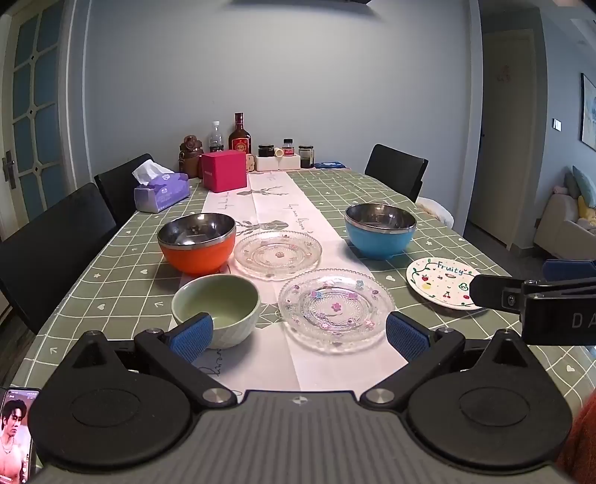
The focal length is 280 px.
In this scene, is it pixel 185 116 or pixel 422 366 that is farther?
pixel 185 116

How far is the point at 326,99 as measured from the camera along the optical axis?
3.732 feet

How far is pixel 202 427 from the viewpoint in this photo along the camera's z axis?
0.049 metres

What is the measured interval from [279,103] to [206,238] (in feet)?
2.998

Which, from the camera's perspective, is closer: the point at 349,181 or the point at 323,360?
the point at 323,360

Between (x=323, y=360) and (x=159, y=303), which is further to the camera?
(x=159, y=303)

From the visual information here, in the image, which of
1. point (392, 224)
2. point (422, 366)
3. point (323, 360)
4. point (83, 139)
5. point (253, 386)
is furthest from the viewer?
point (83, 139)

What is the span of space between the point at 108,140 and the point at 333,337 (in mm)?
1307

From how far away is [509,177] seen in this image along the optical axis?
2.013 meters

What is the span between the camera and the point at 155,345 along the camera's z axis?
82mm

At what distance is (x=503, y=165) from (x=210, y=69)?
259.9 centimetres

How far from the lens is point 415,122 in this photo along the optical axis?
1257mm

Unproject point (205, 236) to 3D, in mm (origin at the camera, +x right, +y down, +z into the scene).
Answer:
(-157, -20, 446)

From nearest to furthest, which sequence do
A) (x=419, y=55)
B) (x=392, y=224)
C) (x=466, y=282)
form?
1. (x=466, y=282)
2. (x=392, y=224)
3. (x=419, y=55)

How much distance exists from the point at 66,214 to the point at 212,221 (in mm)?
361

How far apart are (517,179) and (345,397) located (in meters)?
2.805

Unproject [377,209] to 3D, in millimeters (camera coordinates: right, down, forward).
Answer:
(150, -76, 516)

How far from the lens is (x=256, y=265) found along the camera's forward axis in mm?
446

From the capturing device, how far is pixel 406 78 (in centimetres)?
114.3

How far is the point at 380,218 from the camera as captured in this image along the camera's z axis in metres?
0.502

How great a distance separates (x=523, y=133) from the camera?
171.3 centimetres

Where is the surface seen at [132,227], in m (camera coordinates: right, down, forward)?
(-0.405, -0.052, 0.589)

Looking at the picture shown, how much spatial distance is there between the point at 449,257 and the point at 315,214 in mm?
324
